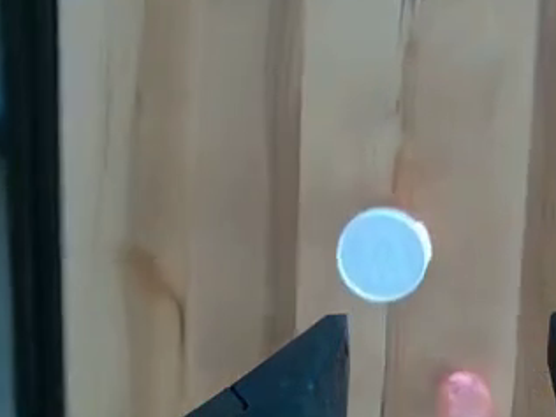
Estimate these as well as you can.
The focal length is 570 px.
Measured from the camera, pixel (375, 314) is 22.1 cm away.
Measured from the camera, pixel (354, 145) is 22.0 cm away.
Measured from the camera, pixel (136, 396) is 24.6 cm away.
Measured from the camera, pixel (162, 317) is 24.1 cm away.
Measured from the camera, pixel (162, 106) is 23.6 cm away.
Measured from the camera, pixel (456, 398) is 20.9 cm away.
